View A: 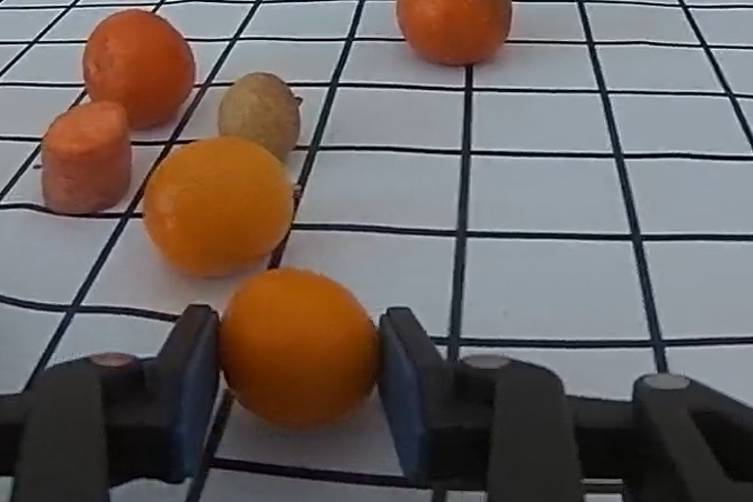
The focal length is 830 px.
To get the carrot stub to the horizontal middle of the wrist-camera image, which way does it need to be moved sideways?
right

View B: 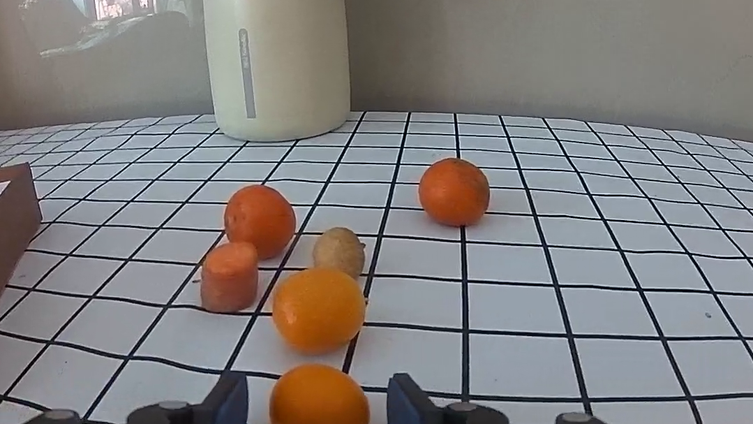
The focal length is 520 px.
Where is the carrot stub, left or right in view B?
left

